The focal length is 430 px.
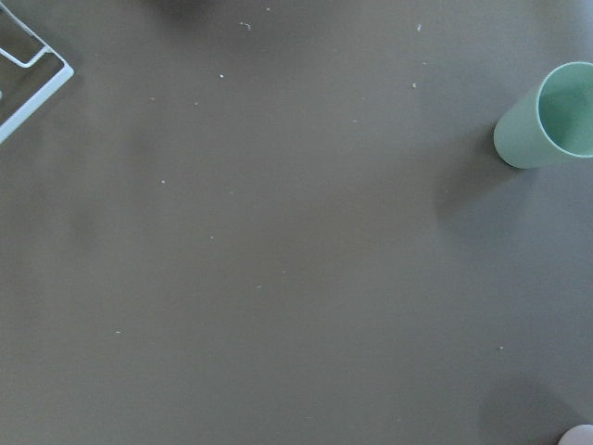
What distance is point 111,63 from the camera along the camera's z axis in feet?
1.27

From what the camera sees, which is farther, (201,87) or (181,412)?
(201,87)

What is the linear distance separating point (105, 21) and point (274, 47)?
0.510 ft

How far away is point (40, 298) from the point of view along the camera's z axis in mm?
357

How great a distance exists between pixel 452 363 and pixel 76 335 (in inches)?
12.62

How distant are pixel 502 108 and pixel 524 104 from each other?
2.65 inches

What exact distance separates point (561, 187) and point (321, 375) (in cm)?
28.4

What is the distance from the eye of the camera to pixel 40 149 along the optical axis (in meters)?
0.37

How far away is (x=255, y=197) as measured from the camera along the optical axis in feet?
1.25

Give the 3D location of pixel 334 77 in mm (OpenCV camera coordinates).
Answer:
(34, -137, 401)

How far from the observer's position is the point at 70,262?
36.3 centimetres

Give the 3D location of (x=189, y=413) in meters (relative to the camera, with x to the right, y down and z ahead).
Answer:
(-0.089, 0.156, 0.355)

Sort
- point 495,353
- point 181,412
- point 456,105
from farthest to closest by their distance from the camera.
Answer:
point 456,105
point 495,353
point 181,412

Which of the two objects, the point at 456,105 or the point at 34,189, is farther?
the point at 456,105

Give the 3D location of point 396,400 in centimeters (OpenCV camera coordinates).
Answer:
(8.5, 15.0, 36.9)

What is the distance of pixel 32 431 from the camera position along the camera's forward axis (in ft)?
1.13

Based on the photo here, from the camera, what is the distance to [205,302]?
0.37 meters

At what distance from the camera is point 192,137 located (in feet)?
1.26

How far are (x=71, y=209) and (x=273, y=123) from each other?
19.0 centimetres

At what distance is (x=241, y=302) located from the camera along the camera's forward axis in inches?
14.54

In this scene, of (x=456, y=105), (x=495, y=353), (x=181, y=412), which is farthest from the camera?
(x=456, y=105)

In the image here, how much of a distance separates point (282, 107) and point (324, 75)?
5.1 cm
